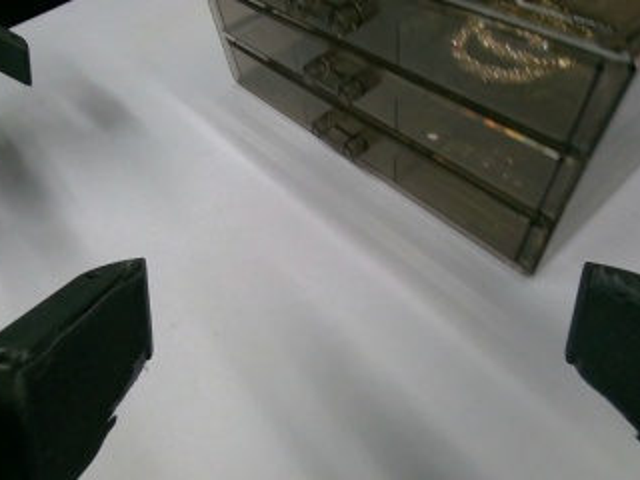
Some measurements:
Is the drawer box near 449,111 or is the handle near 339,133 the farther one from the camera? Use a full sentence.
Of the drawer box near 449,111 and the handle near 339,133, the camera is farther from the handle.
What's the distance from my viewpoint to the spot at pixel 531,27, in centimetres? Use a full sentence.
The distance from the camera to the spot at pixel 531,27 is 12.1 centimetres.
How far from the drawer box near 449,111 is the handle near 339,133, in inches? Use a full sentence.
The drawer box near 449,111 lies at a distance from the handle near 339,133 of about 3.2 inches.
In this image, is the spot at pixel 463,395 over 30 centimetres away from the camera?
nope
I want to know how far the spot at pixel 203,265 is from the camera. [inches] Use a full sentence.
Seen from the camera, the spot at pixel 203,265 lies at a depth of 8.7 inches.
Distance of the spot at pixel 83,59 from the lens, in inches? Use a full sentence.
The depth of the spot at pixel 83,59 is 14.5 inches.
